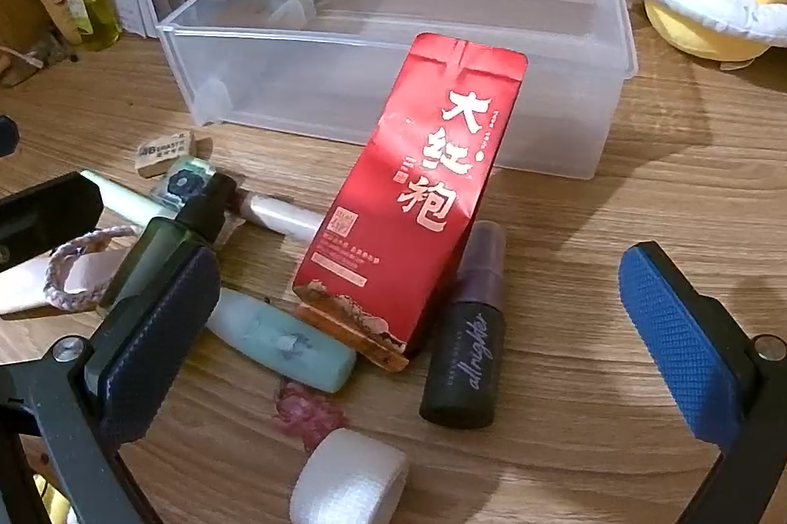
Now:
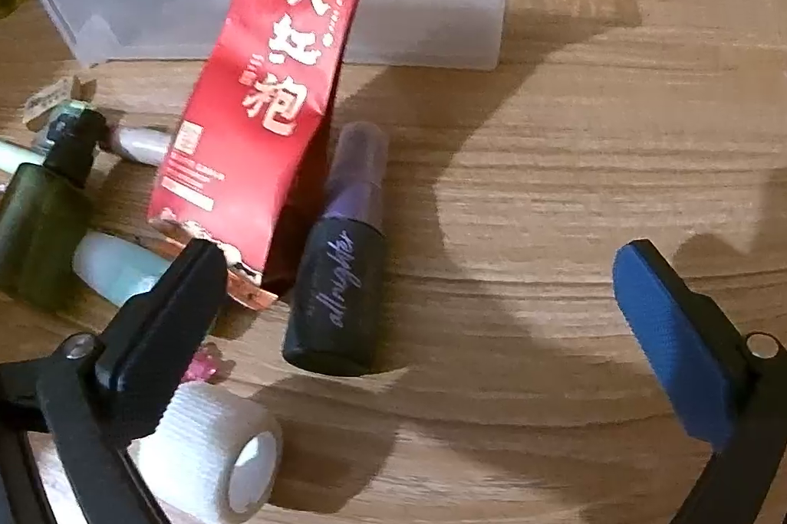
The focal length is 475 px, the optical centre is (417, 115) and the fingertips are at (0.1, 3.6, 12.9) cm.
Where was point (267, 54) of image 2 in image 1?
[421, 159]
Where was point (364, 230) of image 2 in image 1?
[493, 313]
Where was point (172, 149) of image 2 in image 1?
[323, 229]
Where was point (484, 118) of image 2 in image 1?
[581, 223]
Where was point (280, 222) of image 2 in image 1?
[427, 303]
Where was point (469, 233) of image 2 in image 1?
[567, 319]
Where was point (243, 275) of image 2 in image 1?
[386, 343]
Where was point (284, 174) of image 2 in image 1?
[434, 264]
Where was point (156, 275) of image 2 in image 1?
[295, 335]
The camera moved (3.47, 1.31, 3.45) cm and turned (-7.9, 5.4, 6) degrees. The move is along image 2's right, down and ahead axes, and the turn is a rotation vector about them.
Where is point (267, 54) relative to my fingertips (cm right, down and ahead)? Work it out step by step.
Same point in image 1: (421, 159)
Lens distortion: small
Corrected for the turn = (421, 159) rotated by (7.9, -5.4, -6) degrees = (377, 95)
Shift in x = 377 − 267 = 110 px
Pixels from centre = 377 − 417 = -40 px
Depth = (focal length × move right − pixels from centre × move ahead) ÷ shift = (475 × 3.47 − (-40) × 3.45) ÷ 110 = (1648.25 − (-138)) ÷ 110 = 1786.25 ÷ 110 = 16.2 cm
Right of the camera ≈ -5.4 cm
Down from the camera ≈ -2.2 cm
Offset = (right, down, depth) − fingertips = (-5.4, -2.2, 16.2) − (0.1, 3.6, 12.9) = (-5.5, -5.8, 3.3) cm
Between the fingers? no
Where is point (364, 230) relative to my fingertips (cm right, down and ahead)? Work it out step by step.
Same point in image 1: (493, 313)
Lens distortion: too large to triangulate
Estimated depth ≈ 14.2 cm
Right of the camera = (x − centre x) × depth ÷ focal length = (364 − 417) × 14.2 ÷ 475 = -1.6 cm
Down from the camera = (y − centre y) × depth ÷ focal length = (230 − 115) × 14.2 ÷ 475 = 3.4 cm
Offset = (right, down, depth) − fingertips = (-1.6, 3.4, 14.2) − (0.1, 3.6, 12.9) = (-1.7, -0.2, 1.3) cm
Between the fingers? maybe
